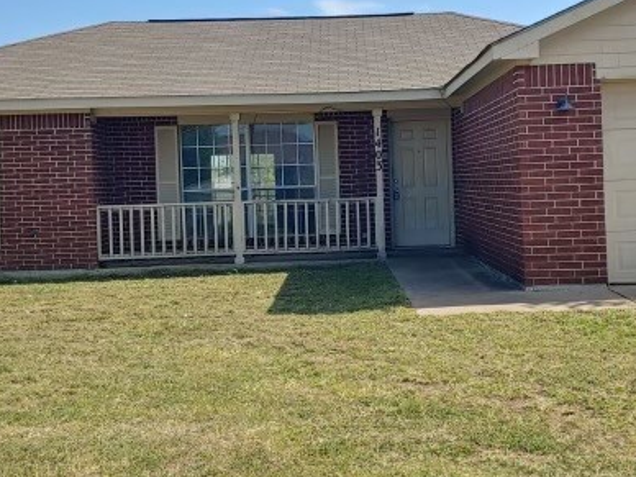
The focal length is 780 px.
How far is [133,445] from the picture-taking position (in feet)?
14.4

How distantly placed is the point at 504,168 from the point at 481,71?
1226mm

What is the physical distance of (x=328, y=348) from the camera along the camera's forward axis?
21.3ft

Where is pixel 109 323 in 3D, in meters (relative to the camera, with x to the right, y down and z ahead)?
(-2.09, 0.84, 7.99)

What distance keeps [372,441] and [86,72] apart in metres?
10.3

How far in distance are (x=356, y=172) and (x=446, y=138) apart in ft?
5.79

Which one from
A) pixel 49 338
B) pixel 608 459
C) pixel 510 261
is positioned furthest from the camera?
pixel 510 261

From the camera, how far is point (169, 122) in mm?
13456

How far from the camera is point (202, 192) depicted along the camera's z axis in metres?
13.6

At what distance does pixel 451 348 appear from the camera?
627 cm

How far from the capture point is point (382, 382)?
541cm

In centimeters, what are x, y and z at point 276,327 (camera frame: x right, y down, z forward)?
(-39, 83, 743)

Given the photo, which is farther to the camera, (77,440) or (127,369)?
(127,369)

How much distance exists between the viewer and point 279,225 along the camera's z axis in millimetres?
13601

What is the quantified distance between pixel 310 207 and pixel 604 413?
9.22 meters

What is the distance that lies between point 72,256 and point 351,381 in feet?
25.8

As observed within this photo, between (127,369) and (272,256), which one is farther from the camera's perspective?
(272,256)

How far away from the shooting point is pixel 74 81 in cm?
1247

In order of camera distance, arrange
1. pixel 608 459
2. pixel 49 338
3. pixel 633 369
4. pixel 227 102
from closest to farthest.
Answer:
pixel 608 459 < pixel 633 369 < pixel 49 338 < pixel 227 102

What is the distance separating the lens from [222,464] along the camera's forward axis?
406 centimetres

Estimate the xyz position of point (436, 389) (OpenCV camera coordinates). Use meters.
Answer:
(0.80, 1.00, 5.22)

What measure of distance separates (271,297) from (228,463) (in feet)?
16.8
